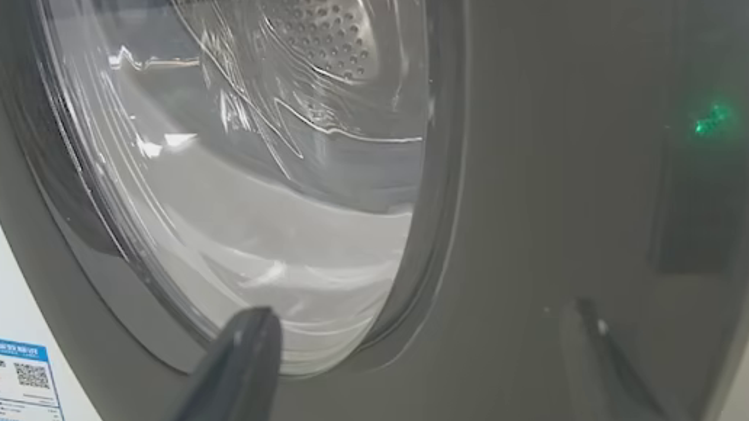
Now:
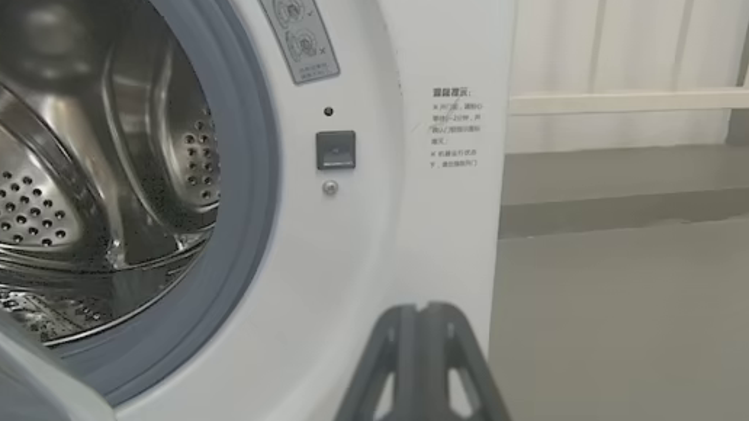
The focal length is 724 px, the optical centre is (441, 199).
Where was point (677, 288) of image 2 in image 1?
out of view
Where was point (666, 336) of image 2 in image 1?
out of view
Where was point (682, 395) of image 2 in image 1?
out of view
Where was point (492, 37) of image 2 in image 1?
out of view
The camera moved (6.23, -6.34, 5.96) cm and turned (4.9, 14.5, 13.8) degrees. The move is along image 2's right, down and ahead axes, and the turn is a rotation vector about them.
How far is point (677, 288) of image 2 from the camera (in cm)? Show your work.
Match in image 1: out of view, so can't triangulate
Depth ≈ 118.3 cm
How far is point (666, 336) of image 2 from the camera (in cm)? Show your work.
Match in image 1: out of view, so can't triangulate
Depth ≈ 104.7 cm
